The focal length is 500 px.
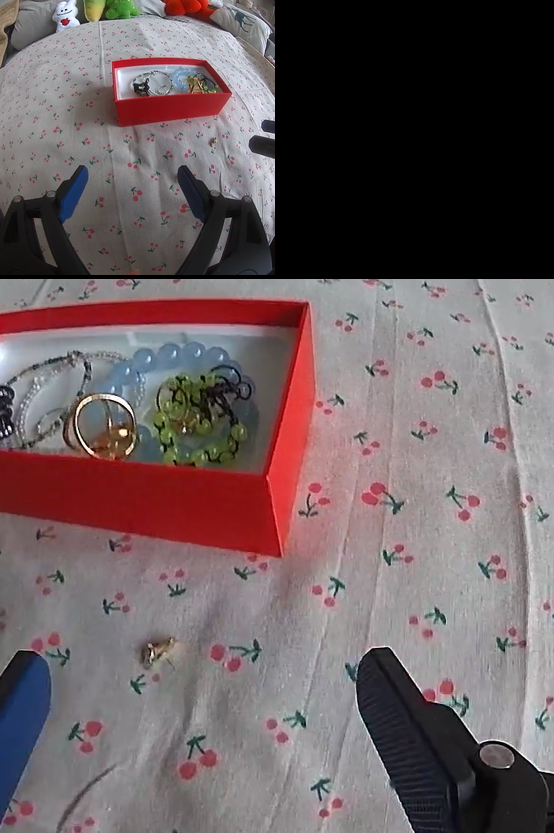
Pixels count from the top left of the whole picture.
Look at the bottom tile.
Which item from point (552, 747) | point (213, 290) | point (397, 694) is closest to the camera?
point (397, 694)

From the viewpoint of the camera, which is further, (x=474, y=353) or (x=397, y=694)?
(x=474, y=353)

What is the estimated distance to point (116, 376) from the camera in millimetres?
199

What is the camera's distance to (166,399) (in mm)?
189

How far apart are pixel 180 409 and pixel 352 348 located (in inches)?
4.28

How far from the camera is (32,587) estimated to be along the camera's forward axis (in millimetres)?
202

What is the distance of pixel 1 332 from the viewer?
0.22 m

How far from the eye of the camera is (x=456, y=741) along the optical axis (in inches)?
3.22

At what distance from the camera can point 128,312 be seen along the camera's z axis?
0.676ft

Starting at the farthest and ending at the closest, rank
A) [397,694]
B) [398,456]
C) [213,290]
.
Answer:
[213,290] → [398,456] → [397,694]

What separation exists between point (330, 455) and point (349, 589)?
0.07 m

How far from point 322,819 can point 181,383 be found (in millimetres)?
173

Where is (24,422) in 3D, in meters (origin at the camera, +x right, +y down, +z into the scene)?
(-0.115, -0.061, 0.203)

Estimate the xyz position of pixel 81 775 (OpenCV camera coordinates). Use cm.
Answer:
(-7.1, 8.4, 16.6)

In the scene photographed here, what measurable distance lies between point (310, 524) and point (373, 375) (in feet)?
0.30

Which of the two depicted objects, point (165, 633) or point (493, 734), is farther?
point (165, 633)

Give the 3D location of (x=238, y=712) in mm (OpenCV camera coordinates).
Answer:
(-13, 56, 174)

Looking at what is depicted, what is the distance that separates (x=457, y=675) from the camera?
17.2 centimetres

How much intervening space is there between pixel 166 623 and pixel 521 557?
5.73 inches

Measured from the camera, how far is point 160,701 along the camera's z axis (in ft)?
0.59

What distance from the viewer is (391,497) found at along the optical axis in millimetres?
207

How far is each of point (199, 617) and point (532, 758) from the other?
0.14 m

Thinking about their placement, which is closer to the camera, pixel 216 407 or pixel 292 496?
pixel 216 407
